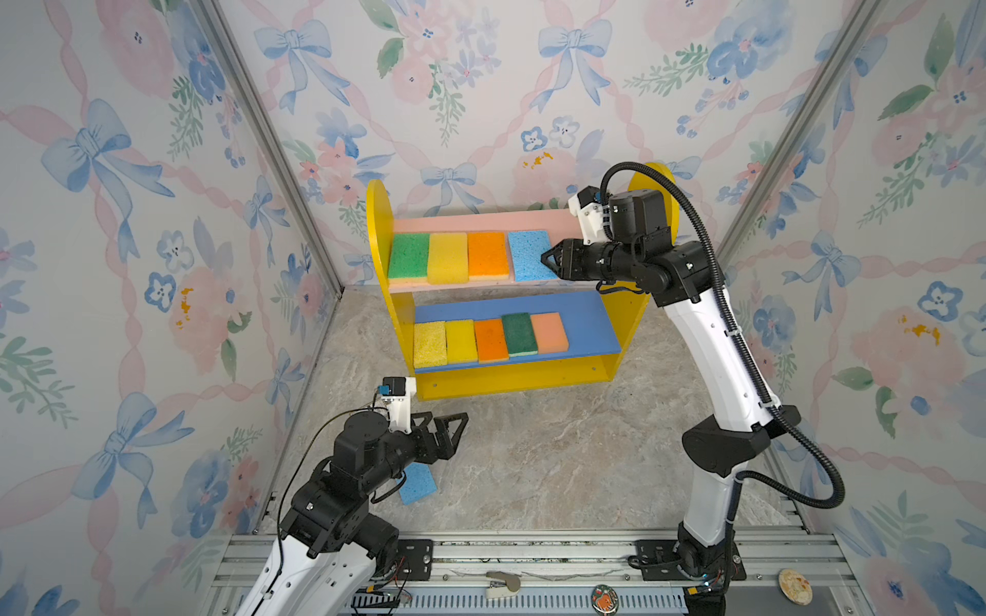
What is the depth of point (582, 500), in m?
0.832
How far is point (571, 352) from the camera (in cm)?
90.3
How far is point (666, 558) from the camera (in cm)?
75.4
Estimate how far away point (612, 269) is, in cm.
56.5
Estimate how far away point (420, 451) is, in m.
0.614
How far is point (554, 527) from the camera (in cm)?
79.9
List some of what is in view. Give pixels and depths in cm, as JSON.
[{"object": "orange scrub sponge", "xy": [490, 337], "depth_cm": 91.0}, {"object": "pink orange sponge", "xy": [550, 335], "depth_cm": 91.1}, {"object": "porous yellow sponge", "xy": [430, 337], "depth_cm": 91.1}, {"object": "yellow scrub sponge", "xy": [461, 334], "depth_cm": 91.7}, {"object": "bright green scrub sponge", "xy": [408, 255], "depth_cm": 68.7}, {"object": "dark green scrub sponge", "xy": [518, 328], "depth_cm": 92.4}]
